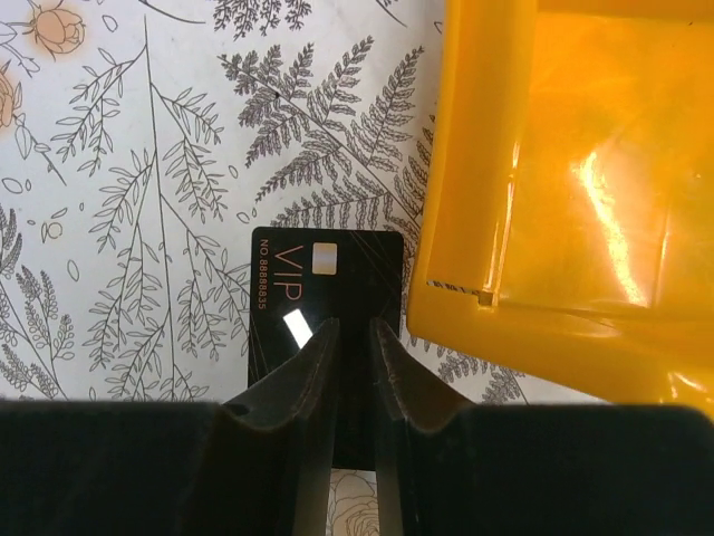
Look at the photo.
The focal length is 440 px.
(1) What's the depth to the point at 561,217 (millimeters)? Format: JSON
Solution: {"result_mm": 146}
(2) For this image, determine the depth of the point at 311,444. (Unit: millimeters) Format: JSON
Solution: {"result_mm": 67}
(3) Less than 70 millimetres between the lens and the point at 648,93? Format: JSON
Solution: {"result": false}
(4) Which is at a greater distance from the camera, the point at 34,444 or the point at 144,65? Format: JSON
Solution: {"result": "point at 144,65"}
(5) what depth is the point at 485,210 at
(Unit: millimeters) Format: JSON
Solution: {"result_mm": 108}
